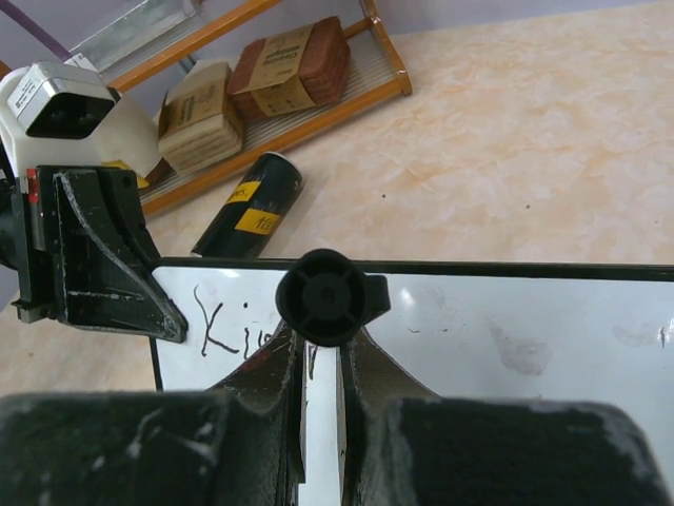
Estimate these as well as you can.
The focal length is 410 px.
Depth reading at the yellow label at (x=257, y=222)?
about 430 millimetres
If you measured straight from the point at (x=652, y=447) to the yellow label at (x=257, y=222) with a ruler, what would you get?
about 358 millimetres
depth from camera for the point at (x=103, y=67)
about 523 millimetres
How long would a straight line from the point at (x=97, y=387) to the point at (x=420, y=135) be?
about 453 millimetres
